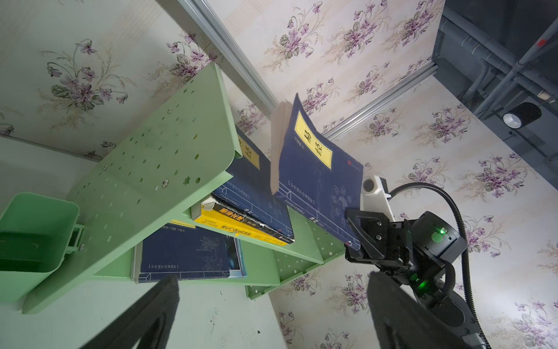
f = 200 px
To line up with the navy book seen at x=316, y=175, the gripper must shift right.
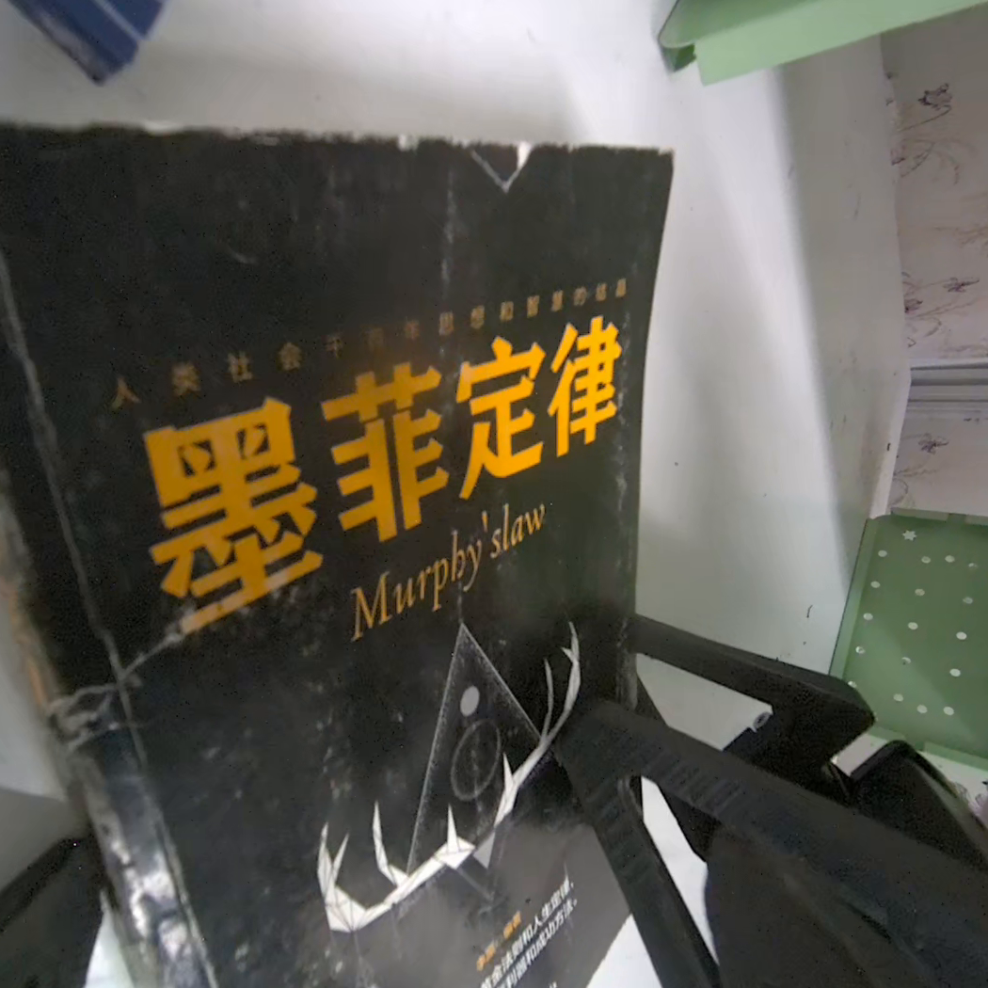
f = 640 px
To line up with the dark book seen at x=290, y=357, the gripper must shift left.
